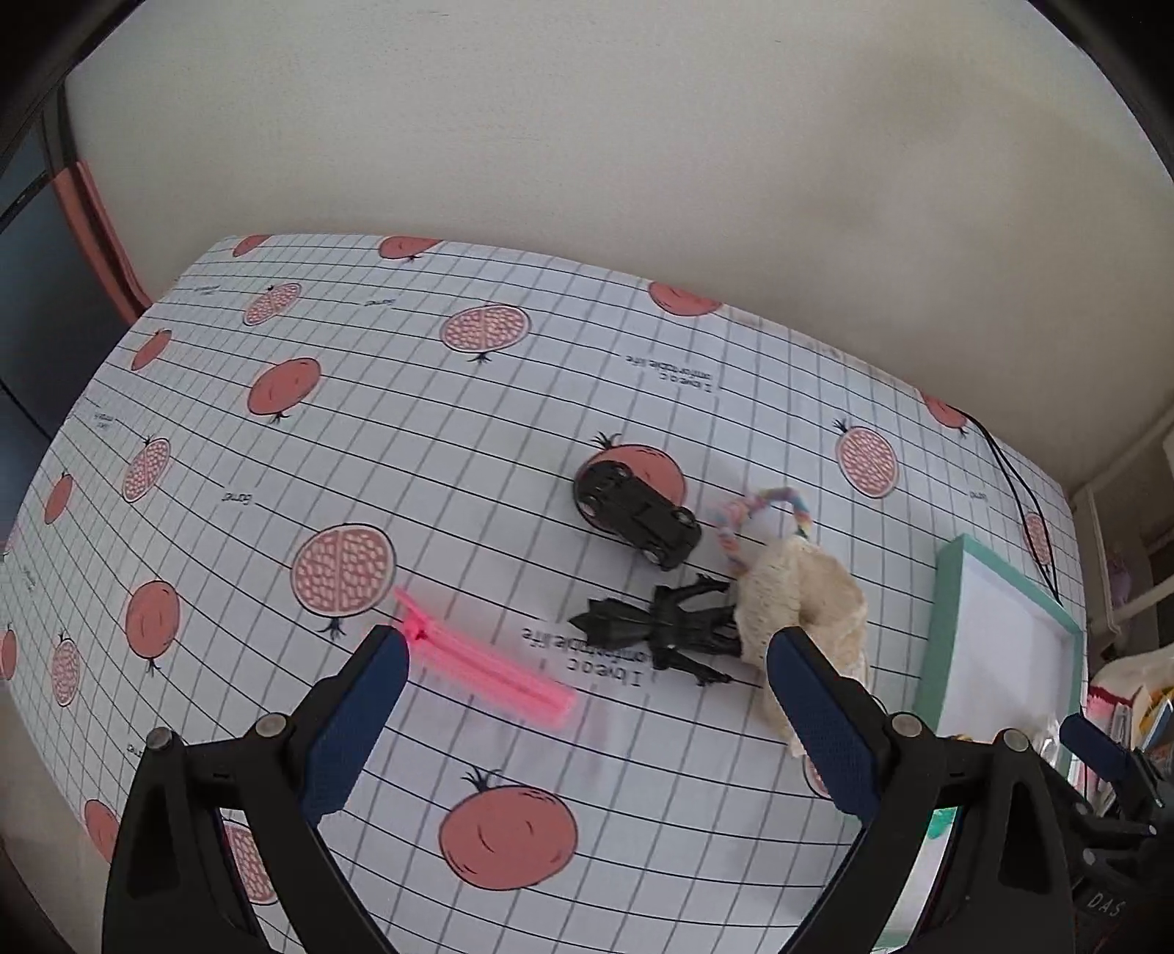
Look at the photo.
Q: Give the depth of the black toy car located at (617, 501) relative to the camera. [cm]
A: 25.4cm.
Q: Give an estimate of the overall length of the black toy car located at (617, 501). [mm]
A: 78mm.
